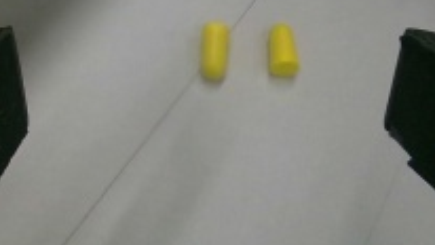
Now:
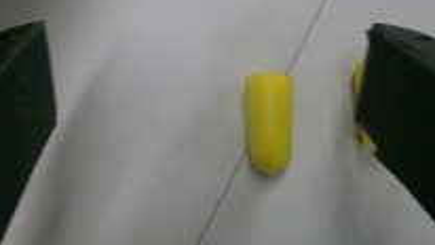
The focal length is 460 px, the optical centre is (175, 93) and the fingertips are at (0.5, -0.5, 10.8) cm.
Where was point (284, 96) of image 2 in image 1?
[223, 34]
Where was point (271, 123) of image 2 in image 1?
[214, 48]
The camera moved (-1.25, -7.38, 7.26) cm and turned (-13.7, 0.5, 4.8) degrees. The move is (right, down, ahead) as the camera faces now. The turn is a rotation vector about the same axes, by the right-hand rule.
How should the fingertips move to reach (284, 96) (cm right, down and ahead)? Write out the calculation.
Match in image 1: (223, 34)
Lens distortion: small
Without the rotation = (223, 34) rotated by (13.7, -0.5, -4.8) degrees = (212, -87)
Parallax in y = -87 - 96 = -183 px
Pixels from centre = -87 - 93 = -180 px
Depth = (focal length * move down - pixels from centre * move ahead) / parallax = (460 * (-7.38) - (-180) * 7.26) / (-183) = (-3394.8 - (-1306.8)) / (-183) = -2088 / (-183) = 11.4 cm
Right of the camera = (x - centre x) * depth / focal length = (284 - 175) * 11.4 / 460 = 2.7 cm
Down from the camera = (y - centre y) * depth / focal length = (96 - 93) * 11.4 / 460 = 0.1 cm
From the fingertips = (right, down, depth) - fingertips = (2.7, 0.1, 11.4) - (0.5, -0.5, 10.8) = (2.2, 0.6, 0.6) cm
Between the fingers? maybe
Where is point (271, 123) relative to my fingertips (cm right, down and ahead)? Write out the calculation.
Match in image 1: (214, 48)
Lens distortion: small
Without the rotation = (214, 48) rotated by (13.7, -0.5, -4.8) degrees = (203, -71)
Parallax in y = -71 - 123 = -194 px
Pixels from centre = -71 - 93 = -164 px
Depth = (focal length * move down - pixels from centre * move ahead) / parallax = (460 * (-7.38) - (-164) * 7.26) / (-194) = (-3394.8 - (-1190.64)) / (-194) = -2204.16 / (-194) = 11.4 cm
Right of the camera = (x - centre x) * depth / focal length = (271 - 175) * 11.4 / 460 = 2.4 cm
Down from the camera = (y - centre y) * depth / focal length = (123 - 93) * 11.4 / 460 = 0.7 cm
From the fingertips = (right, down, depth) - fingertips = (2.4, 0.7, 11.4) - (0.5, -0.5, 10.8) = (1.9, 1.2, 0.6) cm
Between the fingers? maybe
